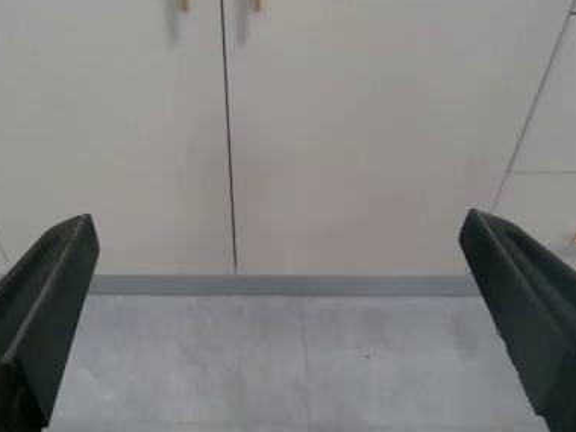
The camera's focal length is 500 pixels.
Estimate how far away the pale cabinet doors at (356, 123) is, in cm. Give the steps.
Real size: about 40.4 cm
Edge pixels: (231, 123), (523, 123)
Size in the image = 523 - 231 = 292 px
Depth = focal length * real size / size in the image = 500 * 40.4 / 292 = 69.2 cm
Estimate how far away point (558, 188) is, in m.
0.76
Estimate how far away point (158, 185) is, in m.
0.77
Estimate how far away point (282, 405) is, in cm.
85.0
